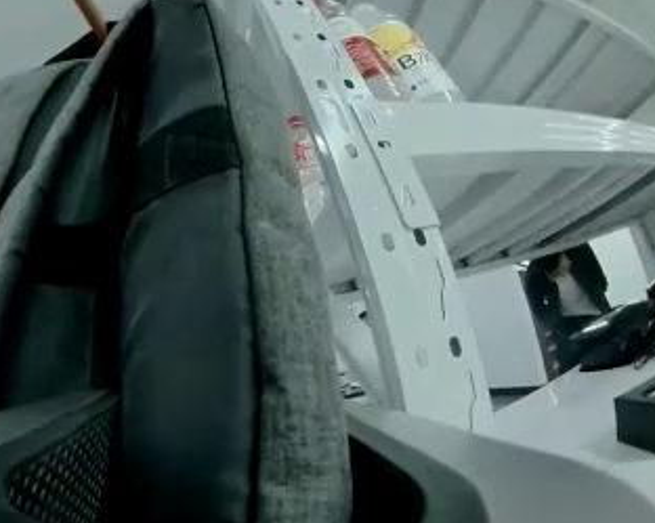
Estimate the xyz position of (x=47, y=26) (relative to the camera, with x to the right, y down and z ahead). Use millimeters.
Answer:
(-1033, -948, 719)

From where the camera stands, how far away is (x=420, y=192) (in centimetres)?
17.9

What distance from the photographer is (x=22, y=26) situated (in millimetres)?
675

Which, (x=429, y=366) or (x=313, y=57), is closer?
(x=429, y=366)

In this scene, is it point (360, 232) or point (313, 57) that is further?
point (313, 57)

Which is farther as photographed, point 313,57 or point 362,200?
point 313,57

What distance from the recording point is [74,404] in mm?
68

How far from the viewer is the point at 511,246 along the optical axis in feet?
2.944

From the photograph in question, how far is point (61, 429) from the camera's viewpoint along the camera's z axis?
5.6 centimetres

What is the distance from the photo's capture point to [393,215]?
169mm

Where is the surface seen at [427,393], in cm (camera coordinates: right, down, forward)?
(4.6, 5.8, 14.5)

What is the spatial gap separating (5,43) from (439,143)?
1606 mm

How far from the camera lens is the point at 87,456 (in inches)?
2.61

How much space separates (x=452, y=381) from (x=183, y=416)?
4.72 inches

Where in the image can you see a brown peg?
(85, 7)

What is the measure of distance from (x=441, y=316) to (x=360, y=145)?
0.100 m

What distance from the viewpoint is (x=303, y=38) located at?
21.1 centimetres

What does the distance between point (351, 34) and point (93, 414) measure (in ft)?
0.984
